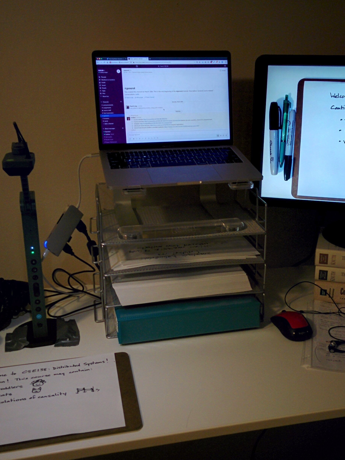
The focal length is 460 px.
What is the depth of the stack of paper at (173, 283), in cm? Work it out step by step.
Opposite edges: (115, 291), (247, 276)
Physical span ≈ 27.5 cm
Apparent span = √((247 - 115)² + (291 - 276)²) = 133 px
Depth = focal length × physical span / apparent span = 460 × 27.5 / 133 = 95.1 cm
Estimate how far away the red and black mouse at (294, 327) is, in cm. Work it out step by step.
Opposite edges: (283, 310), (307, 339)
Physical span ≈ 8.1 cm
Apparent span = √((307 - 283)² + (339 - 310)²) = 38 px
Depth = focal length × physical span / apparent span = 460 × 8.1 / 38 = 98.1 cm
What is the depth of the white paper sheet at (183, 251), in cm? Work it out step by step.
Opposite edges: (109, 258), (252, 245)
Physical span ≈ 30.4 cm
Apparent span = √((252 - 109)² + (258 - 245)²) = 144 px
Depth = focal length × physical span / apparent span = 460 × 30.4 / 144 = 97.1 cm
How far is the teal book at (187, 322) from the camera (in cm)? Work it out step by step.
Opposite edges: (117, 326), (259, 311)
Physical span ≈ 29.6 cm
Apparent span = √((259 - 117)² + (326 - 311)²) = 143 px
Depth = focal length × physical span / apparent span = 460 × 29.6 / 143 = 95.2 cm
